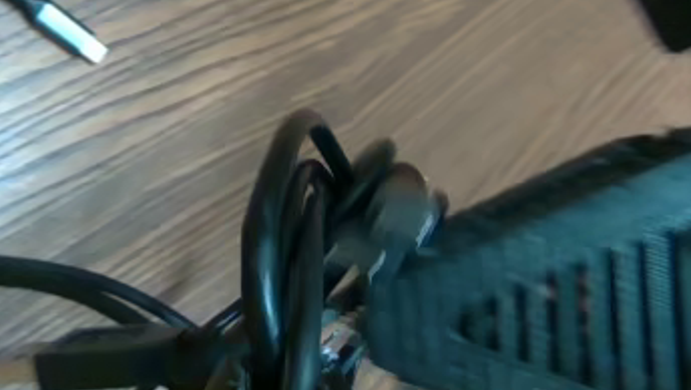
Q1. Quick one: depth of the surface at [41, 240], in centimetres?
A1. ~23.5cm

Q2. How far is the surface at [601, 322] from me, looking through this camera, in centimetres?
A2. ~10.7cm

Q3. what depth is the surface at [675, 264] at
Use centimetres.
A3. ~10.3cm

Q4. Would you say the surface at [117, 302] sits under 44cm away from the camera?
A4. yes

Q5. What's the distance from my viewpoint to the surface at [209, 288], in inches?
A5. ~10.9in

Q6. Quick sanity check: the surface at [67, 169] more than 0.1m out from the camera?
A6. yes

